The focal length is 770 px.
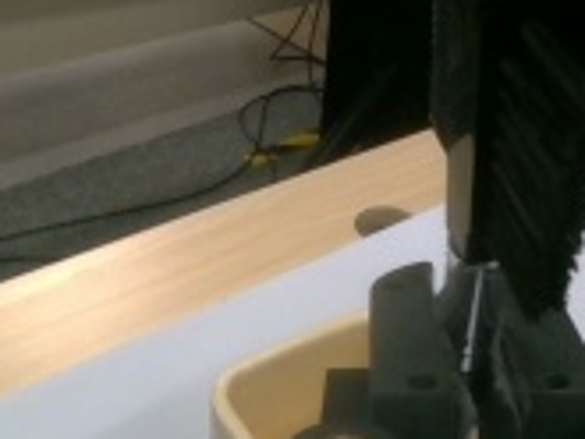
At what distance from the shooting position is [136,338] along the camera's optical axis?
409 millimetres

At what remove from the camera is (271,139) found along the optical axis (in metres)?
1.903

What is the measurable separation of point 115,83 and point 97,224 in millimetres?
419

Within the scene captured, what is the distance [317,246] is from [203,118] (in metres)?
1.469

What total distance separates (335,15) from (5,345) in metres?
1.108

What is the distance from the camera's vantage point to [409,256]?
18.95 inches

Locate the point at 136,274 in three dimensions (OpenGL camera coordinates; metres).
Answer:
(-0.093, -0.034, -0.482)

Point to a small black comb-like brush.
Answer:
[515, 146]

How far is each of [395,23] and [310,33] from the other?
0.616 metres

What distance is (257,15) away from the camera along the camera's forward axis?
181.6 cm

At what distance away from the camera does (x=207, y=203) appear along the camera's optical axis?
5.462 feet

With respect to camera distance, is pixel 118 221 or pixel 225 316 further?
pixel 118 221

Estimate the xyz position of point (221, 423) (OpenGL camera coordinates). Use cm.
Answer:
(-2.1, -6.3, -23.7)

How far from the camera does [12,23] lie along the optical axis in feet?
4.766

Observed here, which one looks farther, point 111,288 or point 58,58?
point 58,58

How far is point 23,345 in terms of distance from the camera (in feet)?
1.407

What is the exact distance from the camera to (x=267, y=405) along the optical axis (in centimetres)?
27.1

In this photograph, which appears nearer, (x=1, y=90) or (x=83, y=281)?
(x=83, y=281)

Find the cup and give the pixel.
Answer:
[257,408]
